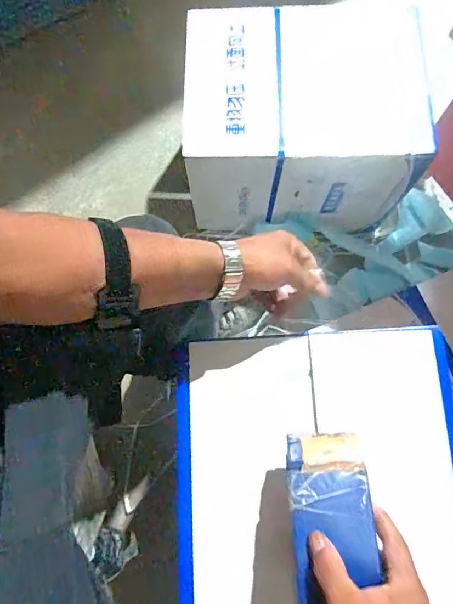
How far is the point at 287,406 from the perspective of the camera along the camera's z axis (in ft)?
1.596

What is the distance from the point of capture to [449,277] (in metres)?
0.944

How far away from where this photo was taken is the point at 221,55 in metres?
0.733

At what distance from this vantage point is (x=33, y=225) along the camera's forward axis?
32.1 centimetres

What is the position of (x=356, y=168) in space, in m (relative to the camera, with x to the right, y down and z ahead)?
(0.222, -0.229, 0.736)

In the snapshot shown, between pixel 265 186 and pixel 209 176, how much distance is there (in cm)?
10.8

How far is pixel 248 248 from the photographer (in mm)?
427

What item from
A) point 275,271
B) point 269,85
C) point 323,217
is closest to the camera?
point 275,271

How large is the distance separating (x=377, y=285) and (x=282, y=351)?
21.05 inches

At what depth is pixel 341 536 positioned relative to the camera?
0.362 m

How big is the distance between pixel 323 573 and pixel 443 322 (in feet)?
2.421

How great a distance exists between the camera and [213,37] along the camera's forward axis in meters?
0.726

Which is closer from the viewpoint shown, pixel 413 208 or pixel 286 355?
pixel 286 355

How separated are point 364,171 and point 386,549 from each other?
58.8 centimetres

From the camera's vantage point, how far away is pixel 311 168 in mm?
741

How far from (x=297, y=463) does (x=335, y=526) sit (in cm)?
6.0

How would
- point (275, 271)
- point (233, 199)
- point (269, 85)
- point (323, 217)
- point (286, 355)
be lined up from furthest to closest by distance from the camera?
point (323, 217)
point (233, 199)
point (269, 85)
point (286, 355)
point (275, 271)

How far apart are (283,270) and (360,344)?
0.445ft

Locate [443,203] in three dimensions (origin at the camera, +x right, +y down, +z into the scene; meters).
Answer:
(0.504, -0.229, 1.002)

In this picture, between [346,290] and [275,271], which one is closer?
[275,271]

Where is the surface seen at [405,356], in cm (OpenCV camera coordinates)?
(19.5, 5.9, 47.5)

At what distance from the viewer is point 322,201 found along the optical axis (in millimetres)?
858

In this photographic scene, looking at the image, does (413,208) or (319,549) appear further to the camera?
(413,208)
